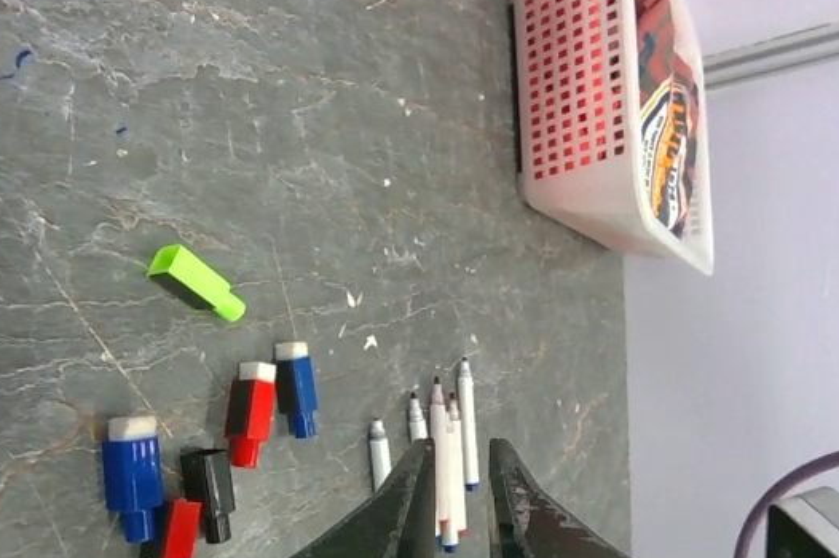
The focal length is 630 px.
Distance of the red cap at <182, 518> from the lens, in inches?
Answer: Around 8.1 in.
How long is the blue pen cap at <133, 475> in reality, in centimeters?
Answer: Around 4.0 cm.
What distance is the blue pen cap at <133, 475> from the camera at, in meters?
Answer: Around 0.194 m.
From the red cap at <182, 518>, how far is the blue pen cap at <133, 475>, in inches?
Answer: Around 0.9 in.
